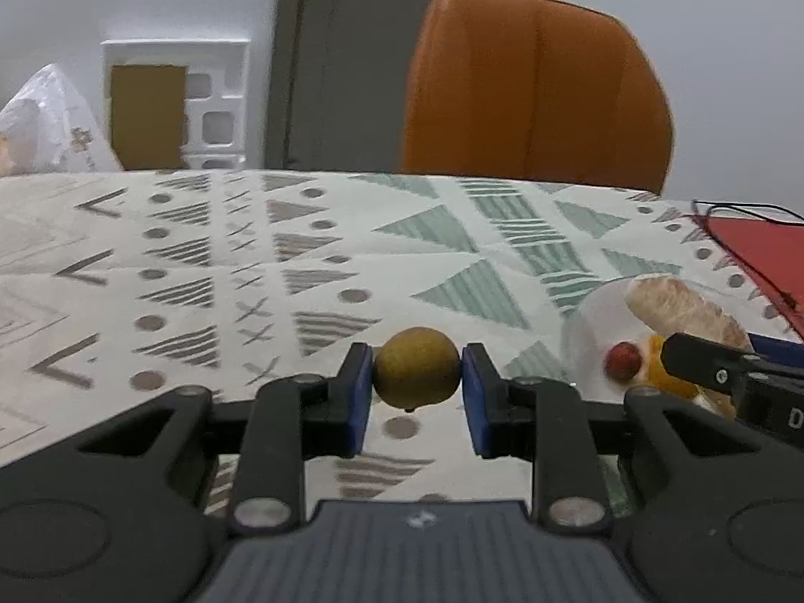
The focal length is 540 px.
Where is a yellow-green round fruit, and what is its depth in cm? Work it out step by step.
Position in the image: (416, 367)
Edge pixels: (416, 327), (416, 407)
Size in the image = 407 - 327 = 80 px
Actual size ≈ 2.2 cm
Distance = focal length * actual size / size in the image = 540 * 2.2 / 80 = 14.8 cm
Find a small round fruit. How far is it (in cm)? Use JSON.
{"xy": [624, 360], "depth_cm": 30.1}
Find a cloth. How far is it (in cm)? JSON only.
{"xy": [63, 299], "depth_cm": 27.7}
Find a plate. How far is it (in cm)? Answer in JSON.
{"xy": [604, 321], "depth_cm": 31.9}
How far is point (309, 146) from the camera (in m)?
1.72
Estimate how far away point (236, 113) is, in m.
1.56
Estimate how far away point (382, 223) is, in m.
0.41
